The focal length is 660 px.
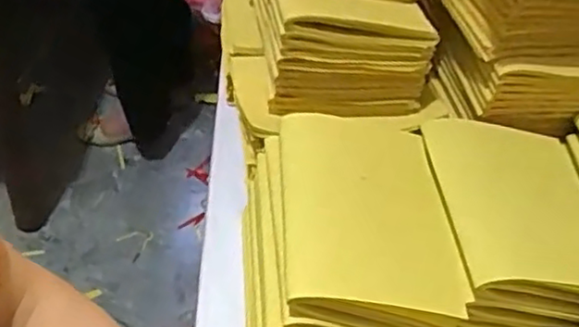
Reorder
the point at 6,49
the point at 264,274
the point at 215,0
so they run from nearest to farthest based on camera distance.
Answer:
1. the point at 264,274
2. the point at 215,0
3. the point at 6,49

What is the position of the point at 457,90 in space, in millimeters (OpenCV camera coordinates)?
(137, -59, 552)

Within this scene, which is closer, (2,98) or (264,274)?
(264,274)

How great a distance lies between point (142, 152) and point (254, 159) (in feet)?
4.532

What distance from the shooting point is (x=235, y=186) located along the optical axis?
0.558m

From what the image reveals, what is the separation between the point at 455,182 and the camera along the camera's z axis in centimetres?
51.9

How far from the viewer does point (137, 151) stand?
186.2 centimetres

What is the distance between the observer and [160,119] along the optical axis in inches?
72.93

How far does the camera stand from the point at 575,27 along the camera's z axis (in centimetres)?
50.7

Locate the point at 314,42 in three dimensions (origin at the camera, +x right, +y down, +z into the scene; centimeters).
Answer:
(1.8, -8.8, 48.8)

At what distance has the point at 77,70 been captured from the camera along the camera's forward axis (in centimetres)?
187.8

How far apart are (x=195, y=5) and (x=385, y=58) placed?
37.38 inches

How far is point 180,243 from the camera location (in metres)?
1.633

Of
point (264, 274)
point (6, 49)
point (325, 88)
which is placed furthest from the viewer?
point (6, 49)

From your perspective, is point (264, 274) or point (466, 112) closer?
point (264, 274)

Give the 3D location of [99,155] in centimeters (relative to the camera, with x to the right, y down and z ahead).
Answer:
(-54.8, -2.4, 188.3)

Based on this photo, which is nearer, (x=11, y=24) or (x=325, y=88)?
(x=325, y=88)

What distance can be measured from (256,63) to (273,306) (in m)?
0.264

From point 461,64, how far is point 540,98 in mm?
65

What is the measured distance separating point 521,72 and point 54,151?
163.2cm

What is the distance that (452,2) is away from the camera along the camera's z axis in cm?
53.3

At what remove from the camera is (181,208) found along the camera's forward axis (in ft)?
6.063

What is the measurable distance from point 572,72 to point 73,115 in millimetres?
1603
